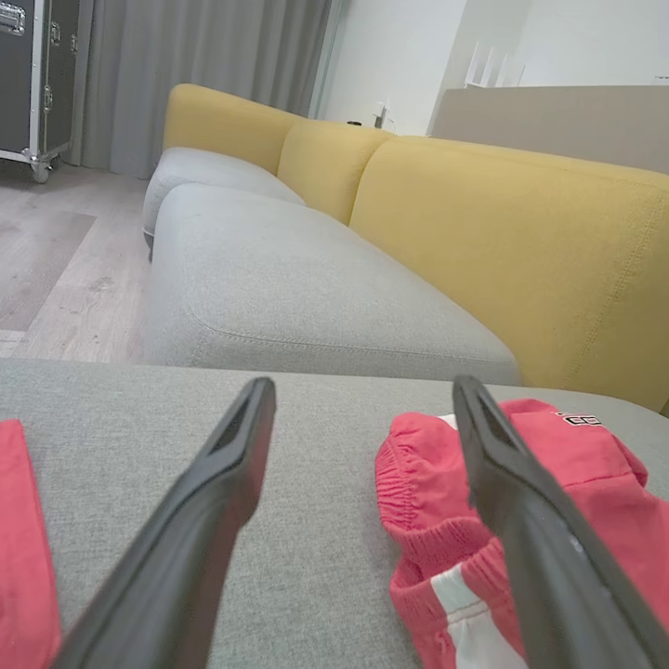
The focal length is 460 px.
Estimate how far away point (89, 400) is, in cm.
28.8
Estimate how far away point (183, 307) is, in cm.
59.4
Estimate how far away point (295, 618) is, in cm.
18.6
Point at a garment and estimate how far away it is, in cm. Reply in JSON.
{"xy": [449, 583], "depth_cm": 17.0}
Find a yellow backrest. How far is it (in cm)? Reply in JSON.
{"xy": [585, 252], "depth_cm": 72.8}
